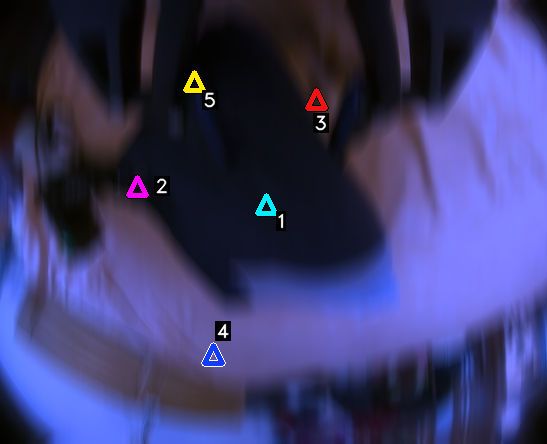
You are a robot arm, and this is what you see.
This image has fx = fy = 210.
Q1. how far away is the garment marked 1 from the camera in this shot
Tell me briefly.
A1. Close to 0.182 meters.

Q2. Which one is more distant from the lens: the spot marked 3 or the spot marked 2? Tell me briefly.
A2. The spot marked 2 is more distant.

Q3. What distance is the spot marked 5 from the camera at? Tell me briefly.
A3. Estimated at 0.063 meters.

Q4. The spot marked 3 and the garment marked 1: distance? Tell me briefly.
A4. I'd say 0.096 meters.

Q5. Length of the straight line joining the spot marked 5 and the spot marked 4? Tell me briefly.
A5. Just about 0.860 meters.

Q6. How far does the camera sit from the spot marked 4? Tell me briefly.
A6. Its depth is about 0.663 meters.

